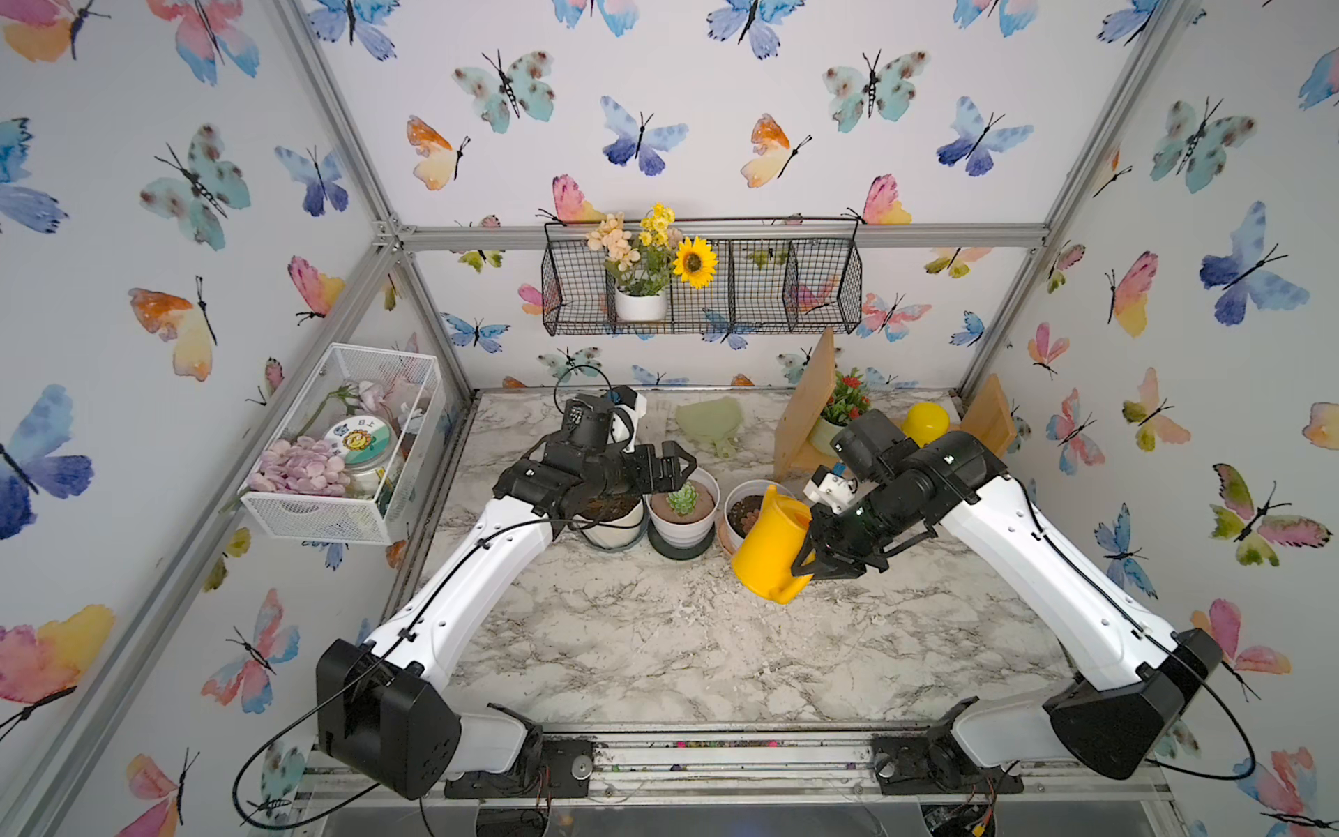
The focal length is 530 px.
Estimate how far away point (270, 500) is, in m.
0.59
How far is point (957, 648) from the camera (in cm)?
86.4
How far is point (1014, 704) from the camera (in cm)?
56.0
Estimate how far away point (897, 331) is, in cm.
115.3
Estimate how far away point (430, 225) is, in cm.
94.4
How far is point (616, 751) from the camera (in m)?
0.77
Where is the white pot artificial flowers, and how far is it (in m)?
(644, 252), 0.864 m
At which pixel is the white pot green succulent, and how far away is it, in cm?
(685, 517), 92.1 cm
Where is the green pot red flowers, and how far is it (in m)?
(850, 397), 0.958 m
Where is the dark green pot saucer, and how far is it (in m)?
(671, 552), 0.959 m
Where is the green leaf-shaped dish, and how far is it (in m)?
(717, 421), 1.189 m
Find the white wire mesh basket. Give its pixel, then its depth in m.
(348, 466), 0.643 m
